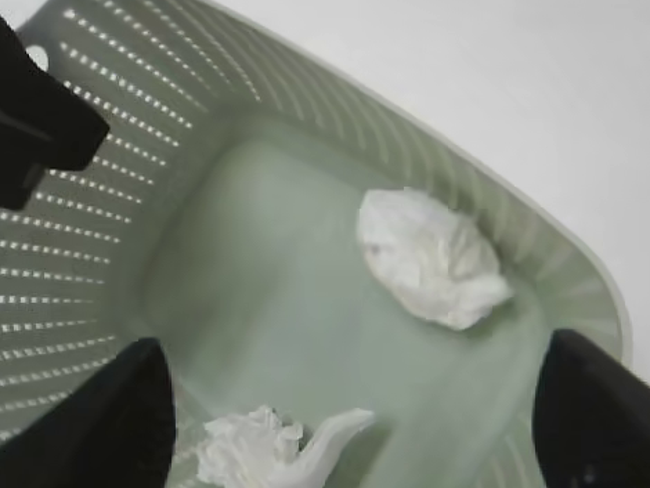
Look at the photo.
spatial distance the spot at (x=191, y=432) to the basket floor at (x=318, y=310) ... 79 mm
depth of the basket floor at (x=318, y=310) ... 299 mm
the spot at (x=174, y=191) distance from viewpoint ... 332 mm
the spot at (x=191, y=432) depth from viewpoint ... 308 mm
depth at the spot at (x=324, y=302) ... 299 mm
the spot at (x=328, y=143) to the spot at (x=184, y=473) dist ... 162 mm
the spot at (x=504, y=244) observed depth ... 279 mm
